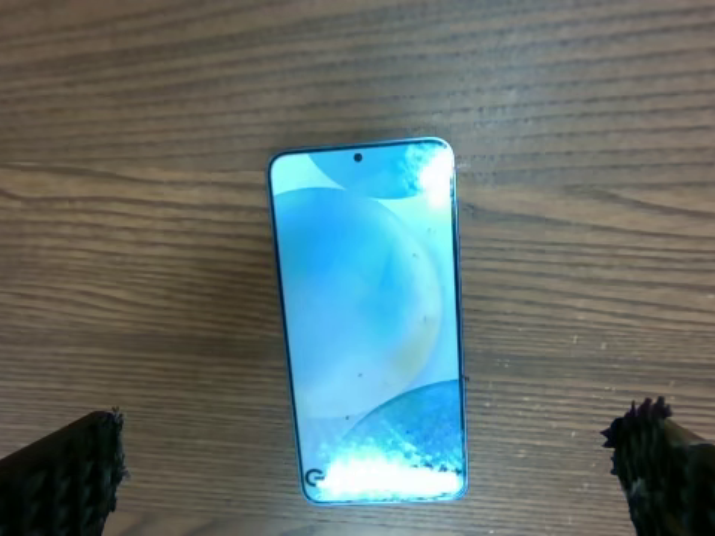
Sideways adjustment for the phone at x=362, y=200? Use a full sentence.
Measured left/right from the fingertips, the phone sits 0.3 cm to the right.
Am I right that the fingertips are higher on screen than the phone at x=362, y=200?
No.
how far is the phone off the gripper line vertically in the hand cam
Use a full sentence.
The up/down move of the end effector in its own frame that lines it up with the phone is 1.1 cm up.
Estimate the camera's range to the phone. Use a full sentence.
In camera coordinates, the phone has a depth of 19.6 cm.
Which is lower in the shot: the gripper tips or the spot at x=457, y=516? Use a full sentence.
In the shot, the spot at x=457, y=516 appears lower than the gripper tips.
